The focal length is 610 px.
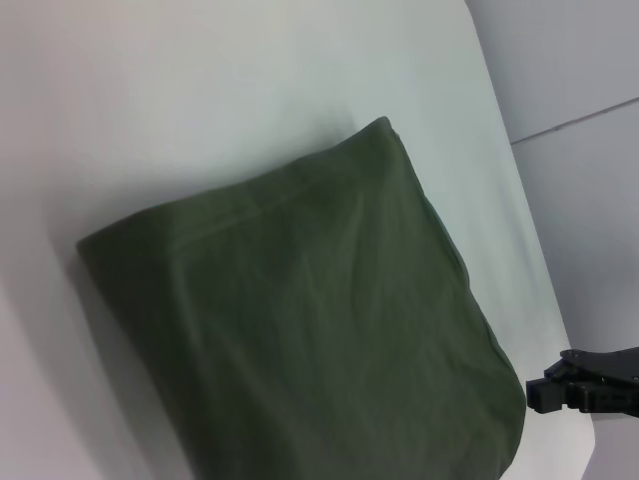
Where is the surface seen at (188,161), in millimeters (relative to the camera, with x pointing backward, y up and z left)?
(-299, 40, 61)

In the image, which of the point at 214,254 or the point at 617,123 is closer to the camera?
the point at 214,254

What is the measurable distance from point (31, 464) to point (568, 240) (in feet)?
2.37

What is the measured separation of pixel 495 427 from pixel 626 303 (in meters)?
0.45

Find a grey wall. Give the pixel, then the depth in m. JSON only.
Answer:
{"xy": [580, 89], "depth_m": 0.750}

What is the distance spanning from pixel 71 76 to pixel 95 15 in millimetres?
38

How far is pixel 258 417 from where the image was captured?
24.1cm

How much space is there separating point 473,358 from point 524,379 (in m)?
0.22

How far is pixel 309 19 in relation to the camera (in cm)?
43.5

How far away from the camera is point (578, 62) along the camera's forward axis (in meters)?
0.75

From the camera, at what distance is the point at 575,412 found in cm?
71.1

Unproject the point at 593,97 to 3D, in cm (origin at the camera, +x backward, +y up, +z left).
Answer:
(-74.3, 17.7, -34.0)

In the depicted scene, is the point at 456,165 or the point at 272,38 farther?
the point at 456,165

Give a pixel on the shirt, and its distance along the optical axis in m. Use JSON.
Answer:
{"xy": [301, 340], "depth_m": 0.274}

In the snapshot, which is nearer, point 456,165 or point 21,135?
point 21,135

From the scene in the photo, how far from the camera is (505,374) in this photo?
16.93 inches

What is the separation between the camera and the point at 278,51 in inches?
15.39

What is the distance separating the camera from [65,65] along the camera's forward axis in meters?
0.26

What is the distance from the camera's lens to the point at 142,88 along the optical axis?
0.29 metres
